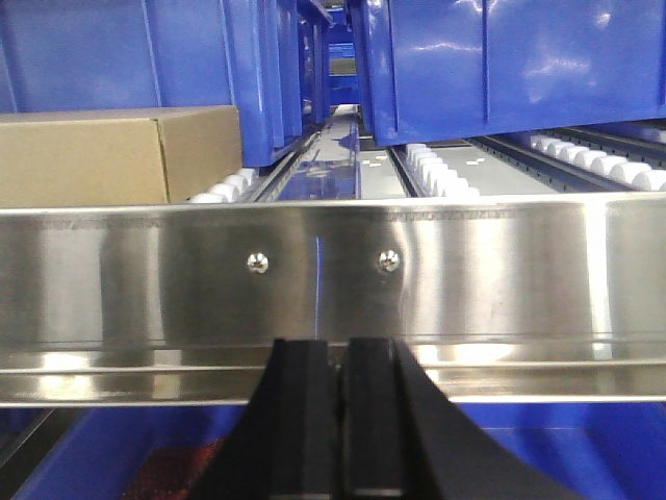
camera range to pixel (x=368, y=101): 62.4 cm
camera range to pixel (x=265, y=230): 21.7 cm
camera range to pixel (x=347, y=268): 22.0 cm
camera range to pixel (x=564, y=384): 22.9 cm
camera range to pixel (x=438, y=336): 22.6 cm
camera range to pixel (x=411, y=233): 21.6 cm
